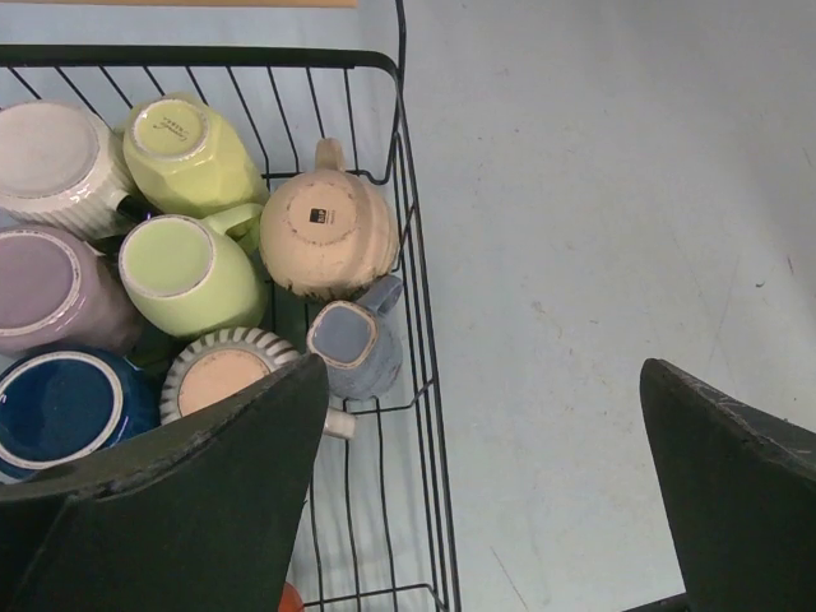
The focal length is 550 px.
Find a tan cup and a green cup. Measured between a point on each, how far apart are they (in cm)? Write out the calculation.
Tan cup: at (330, 241), depth ≈ 37.6 cm
Green cup: at (188, 274), depth ≈ 34.4 cm
Offset across the image ≈ 8.5 cm
Depth offset = 37.6 - 34.4 = 3.2 cm
Total distance = sqrt(offset across the image^2 + depth offset^2) = sqrt(8.5^2 + 3.2^2) = 9.1 cm
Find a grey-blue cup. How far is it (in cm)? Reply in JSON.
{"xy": [353, 341], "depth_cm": 36.0}
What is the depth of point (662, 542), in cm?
46.8
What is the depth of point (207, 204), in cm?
38.3
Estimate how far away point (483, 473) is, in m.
0.460
